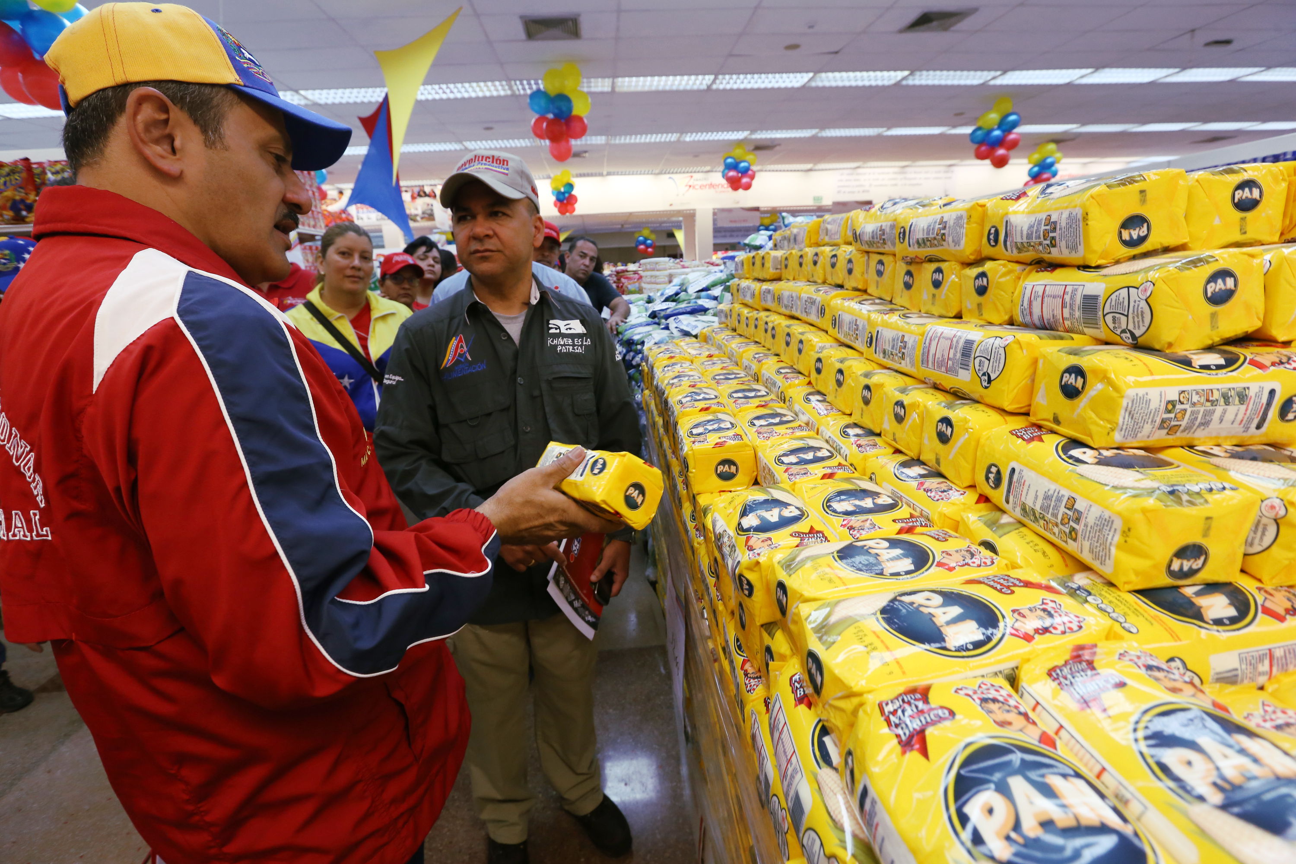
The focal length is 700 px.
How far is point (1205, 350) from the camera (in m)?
0.983
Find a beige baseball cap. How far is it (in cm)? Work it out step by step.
Location: (491, 176)
Edges: (446, 178), (534, 178)
Span in the image = 534 - 446 = 88 px
Real span ≈ 19.0 cm
Depth = focal length * real span / span in the image = 700 * 19.0 / 88 = 151.1 cm
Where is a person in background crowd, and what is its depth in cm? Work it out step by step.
Location: (350, 318)
Edges: (337, 224), (368, 429)
Span in the image = sqrt((368 - 337)^2 + (429 - 224)^2) = 207 px
Real span ≈ 69.1 cm
Depth = focal length * real span / span in the image = 700 * 69.1 / 207 = 233.7 cm
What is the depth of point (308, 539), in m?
0.749
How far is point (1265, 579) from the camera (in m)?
0.913
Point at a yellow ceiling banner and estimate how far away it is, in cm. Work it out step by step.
Location: (408, 79)
Edges: (392, 180), (460, 7)
Span in the image = sqrt((460 - 392)^2 + (180 - 7)^2) = 186 px
Real span ≈ 74.3 cm
Depth = focal length * real span / span in the image = 700 * 74.3 / 186 = 279.6 cm
